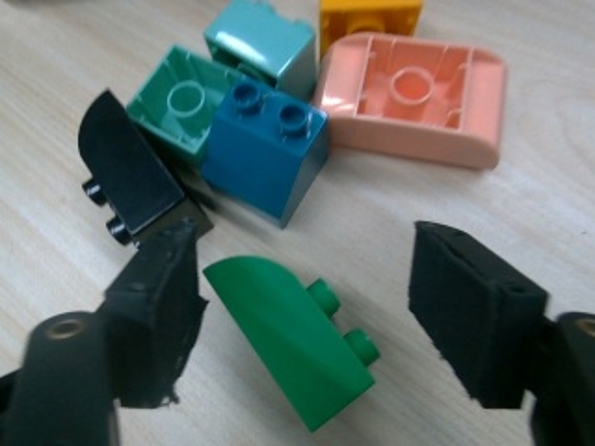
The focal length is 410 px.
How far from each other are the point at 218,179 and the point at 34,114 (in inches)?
3.70

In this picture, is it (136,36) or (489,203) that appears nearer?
(489,203)

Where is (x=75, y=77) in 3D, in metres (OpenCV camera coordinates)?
(-0.094, -0.062, 0.165)

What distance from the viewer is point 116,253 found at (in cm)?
14.1

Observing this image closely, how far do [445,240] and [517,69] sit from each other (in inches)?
4.05

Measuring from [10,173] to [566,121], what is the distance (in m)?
0.209

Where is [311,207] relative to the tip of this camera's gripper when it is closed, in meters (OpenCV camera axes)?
(0.003, -0.012, 0.030)

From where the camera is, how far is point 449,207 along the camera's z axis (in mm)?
140

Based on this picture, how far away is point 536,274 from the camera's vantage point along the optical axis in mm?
132

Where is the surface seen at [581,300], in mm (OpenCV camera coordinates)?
(87, 24, 129)

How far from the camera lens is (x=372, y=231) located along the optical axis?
139 mm

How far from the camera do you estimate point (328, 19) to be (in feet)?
0.433

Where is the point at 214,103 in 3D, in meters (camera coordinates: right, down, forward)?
(-0.029, -0.042, 0.140)

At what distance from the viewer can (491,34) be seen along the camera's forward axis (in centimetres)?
15.8

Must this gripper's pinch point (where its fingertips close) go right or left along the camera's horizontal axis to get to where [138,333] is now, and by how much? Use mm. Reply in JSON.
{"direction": "left", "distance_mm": 27}

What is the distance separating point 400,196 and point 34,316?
0.445ft

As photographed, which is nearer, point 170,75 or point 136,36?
point 170,75

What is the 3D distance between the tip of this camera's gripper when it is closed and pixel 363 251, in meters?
0.032

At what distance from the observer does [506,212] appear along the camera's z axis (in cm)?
13.8

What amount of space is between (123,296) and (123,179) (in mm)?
61

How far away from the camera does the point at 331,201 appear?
14.3cm

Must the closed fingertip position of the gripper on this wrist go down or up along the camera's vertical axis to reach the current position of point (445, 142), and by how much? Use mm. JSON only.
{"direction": "up", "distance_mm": 31}

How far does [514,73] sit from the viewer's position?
0.500 ft
